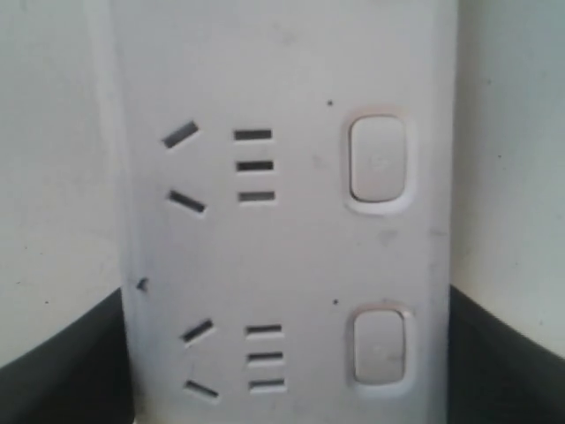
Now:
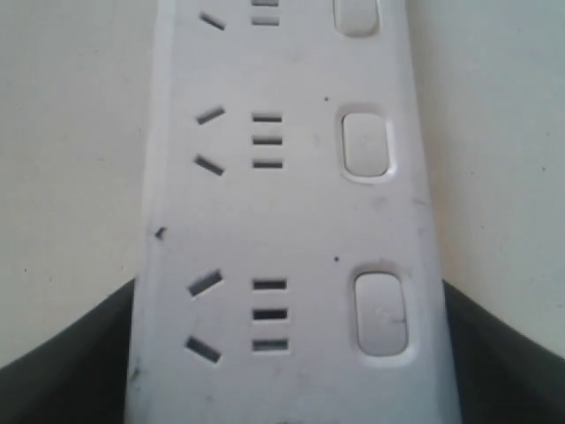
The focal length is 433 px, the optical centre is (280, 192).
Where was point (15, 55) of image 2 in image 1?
out of view
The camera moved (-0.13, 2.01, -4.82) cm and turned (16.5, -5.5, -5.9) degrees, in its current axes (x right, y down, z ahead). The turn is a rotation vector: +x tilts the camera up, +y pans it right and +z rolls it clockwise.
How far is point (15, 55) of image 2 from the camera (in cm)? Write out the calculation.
Same point in image 1: out of view, so can't triangulate
Depth by eye ≈ 19.5 cm
